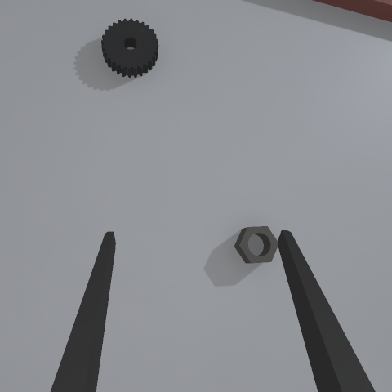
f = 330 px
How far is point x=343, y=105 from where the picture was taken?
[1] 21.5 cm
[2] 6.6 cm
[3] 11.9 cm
[1] 21.5 cm
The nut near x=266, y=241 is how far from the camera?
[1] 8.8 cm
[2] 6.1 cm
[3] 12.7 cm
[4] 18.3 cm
[4] 18.3 cm
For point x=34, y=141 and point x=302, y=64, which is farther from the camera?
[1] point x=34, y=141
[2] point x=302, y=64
[2] point x=302, y=64
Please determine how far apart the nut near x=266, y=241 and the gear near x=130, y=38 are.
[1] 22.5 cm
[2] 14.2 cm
[2] 14.2 cm
